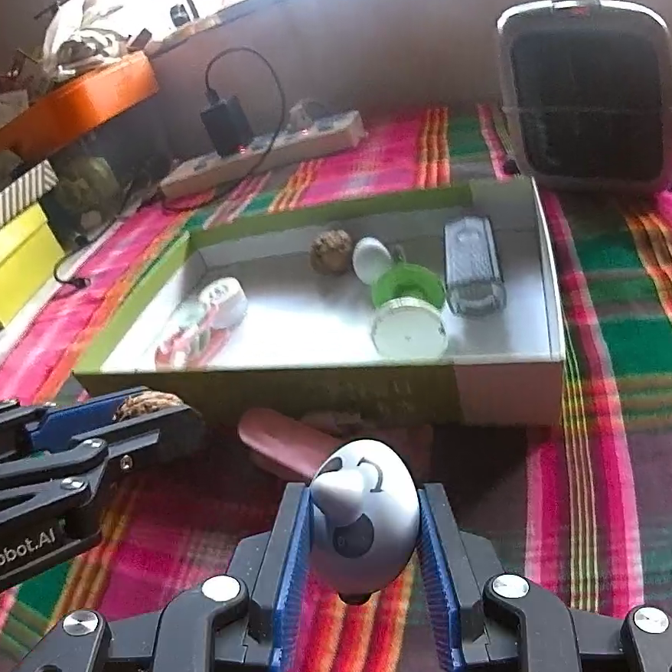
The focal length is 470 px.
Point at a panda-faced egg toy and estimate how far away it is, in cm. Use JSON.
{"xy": [363, 493], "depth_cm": 11.4}
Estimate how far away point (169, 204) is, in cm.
52.3
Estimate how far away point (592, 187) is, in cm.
26.4
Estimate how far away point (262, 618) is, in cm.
7.3
